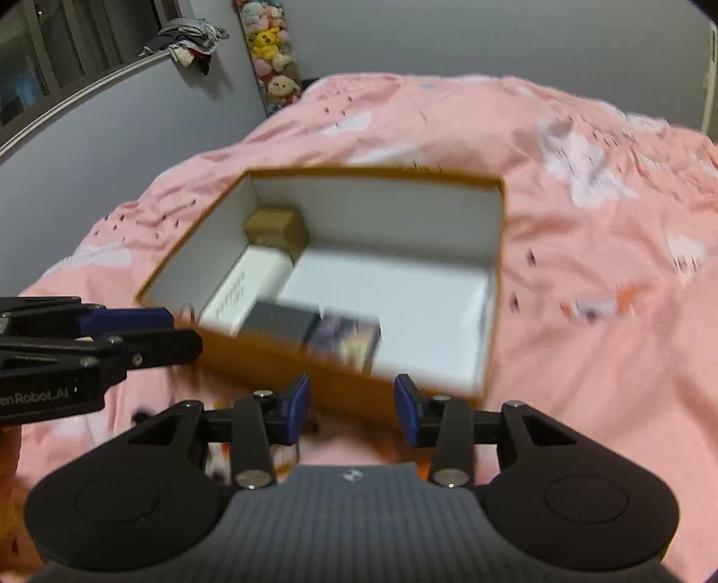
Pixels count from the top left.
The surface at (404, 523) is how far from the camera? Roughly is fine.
5cm

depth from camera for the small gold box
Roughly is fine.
38cm

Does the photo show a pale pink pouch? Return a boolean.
false

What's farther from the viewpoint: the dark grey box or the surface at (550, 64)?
the surface at (550, 64)

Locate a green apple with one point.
can't see any green apple

